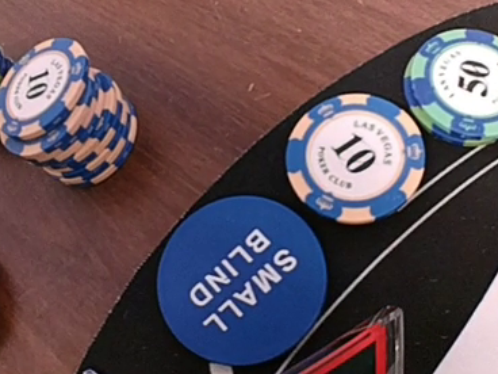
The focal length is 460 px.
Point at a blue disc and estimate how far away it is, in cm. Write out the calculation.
Pixel: (241, 278)
Edges: (242, 197), (242, 365)
Span in pixels = 365 - 197 = 168 px
Actual span ≈ 4.8 cm
Depth = focal length · actual span / span in pixels = 460 · 4.8 / 168 = 13.1 cm
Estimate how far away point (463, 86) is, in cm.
12.9
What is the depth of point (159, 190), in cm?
14.9
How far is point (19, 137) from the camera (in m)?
0.134
